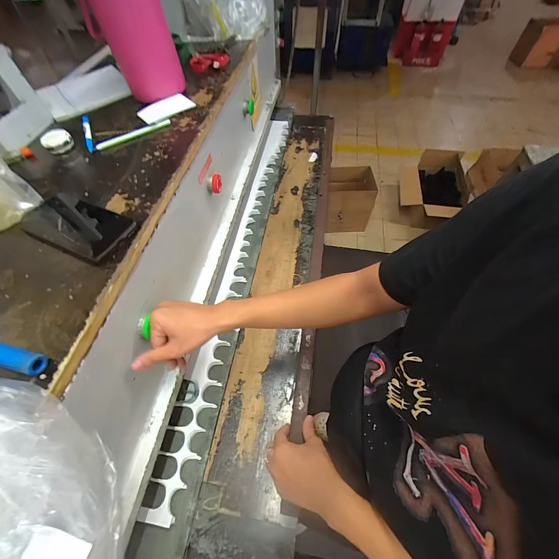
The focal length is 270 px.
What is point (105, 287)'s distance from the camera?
1.028 feet

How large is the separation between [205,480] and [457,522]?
38.8cm

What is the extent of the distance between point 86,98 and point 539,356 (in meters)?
0.85

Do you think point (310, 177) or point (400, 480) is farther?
point (310, 177)

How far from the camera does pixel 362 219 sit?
2.01 m

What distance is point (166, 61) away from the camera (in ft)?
1.94

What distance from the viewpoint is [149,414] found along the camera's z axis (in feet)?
1.42

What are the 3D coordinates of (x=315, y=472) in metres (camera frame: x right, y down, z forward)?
(0.052, 0.276, 0.382)

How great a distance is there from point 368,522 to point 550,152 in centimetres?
182.7

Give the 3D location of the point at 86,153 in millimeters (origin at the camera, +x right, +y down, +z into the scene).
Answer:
(-347, -227, 479)

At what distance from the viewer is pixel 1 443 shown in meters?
0.19

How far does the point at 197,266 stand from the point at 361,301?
0.34 m

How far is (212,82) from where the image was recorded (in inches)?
24.19

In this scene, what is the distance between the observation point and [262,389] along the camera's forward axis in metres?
0.55

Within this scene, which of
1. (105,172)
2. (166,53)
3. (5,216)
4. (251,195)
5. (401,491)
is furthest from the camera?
(251,195)

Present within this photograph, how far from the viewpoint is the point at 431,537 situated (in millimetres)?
265

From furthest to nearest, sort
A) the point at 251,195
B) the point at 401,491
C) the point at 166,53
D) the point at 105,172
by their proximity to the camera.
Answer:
the point at 251,195
the point at 166,53
the point at 105,172
the point at 401,491

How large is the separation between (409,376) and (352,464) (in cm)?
17.7

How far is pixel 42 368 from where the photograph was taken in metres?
0.26

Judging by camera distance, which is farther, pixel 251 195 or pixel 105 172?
pixel 251 195

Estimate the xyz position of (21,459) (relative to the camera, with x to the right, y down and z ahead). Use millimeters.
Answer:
(-193, 135, 200)

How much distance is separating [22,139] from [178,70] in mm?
347
